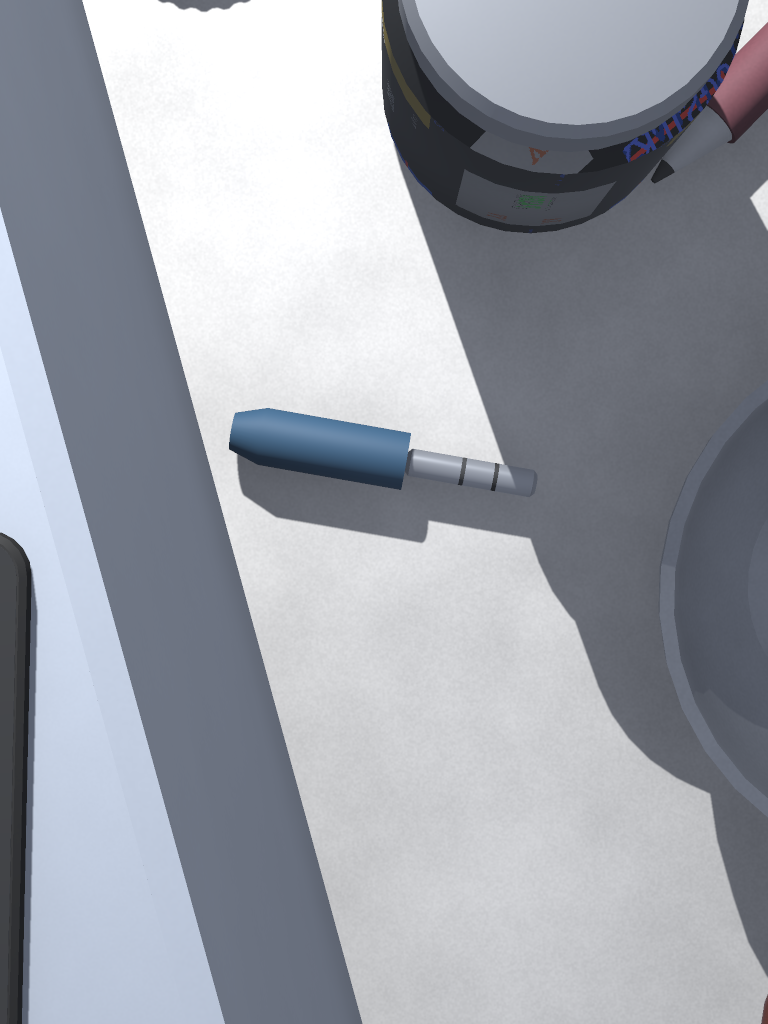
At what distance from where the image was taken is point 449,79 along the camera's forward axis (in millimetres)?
282

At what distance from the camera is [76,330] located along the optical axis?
0.24m

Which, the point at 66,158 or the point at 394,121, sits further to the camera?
the point at 394,121

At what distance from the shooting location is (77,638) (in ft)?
1.23

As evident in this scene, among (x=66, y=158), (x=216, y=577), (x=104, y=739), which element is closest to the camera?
(x=66, y=158)

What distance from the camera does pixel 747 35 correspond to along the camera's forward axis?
0.38m

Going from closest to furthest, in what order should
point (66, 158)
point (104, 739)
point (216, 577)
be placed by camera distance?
point (66, 158)
point (216, 577)
point (104, 739)

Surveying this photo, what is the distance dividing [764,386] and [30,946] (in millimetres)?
208

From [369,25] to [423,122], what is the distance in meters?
0.08

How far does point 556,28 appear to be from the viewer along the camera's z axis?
0.28 m

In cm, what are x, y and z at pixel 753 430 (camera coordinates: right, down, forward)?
(8.1, -1.8, 35.6)

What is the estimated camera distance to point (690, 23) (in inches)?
11.03

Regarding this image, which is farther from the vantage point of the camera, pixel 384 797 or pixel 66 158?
pixel 384 797

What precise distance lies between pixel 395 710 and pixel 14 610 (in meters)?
0.09

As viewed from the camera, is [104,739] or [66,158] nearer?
[66,158]

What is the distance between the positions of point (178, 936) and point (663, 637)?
0.16 meters

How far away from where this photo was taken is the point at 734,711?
0.36 meters

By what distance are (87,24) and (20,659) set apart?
14.6cm

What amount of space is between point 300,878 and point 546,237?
0.15 meters

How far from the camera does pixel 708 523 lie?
0.36 meters

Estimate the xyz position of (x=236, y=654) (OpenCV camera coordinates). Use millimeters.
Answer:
(-30, 29, 331)

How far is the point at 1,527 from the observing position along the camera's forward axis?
37.6 cm

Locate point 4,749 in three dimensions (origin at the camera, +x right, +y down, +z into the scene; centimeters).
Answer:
(-8.6, 5.4, 36.8)
